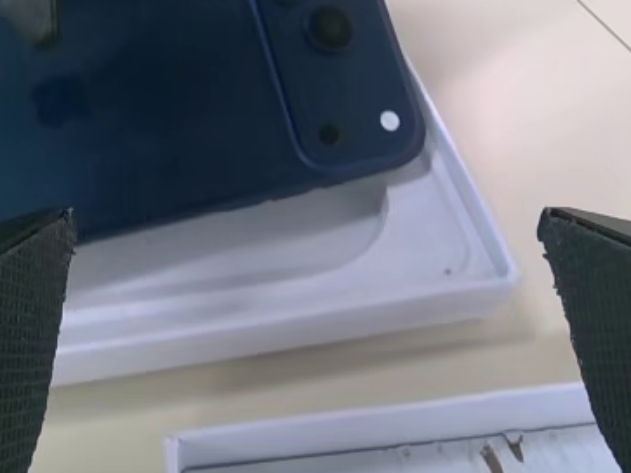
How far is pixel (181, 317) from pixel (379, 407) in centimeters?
5.4

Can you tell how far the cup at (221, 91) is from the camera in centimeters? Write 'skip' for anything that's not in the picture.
skip

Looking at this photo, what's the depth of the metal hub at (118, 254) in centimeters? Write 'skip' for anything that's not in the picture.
skip

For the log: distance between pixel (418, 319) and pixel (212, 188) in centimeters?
6.5

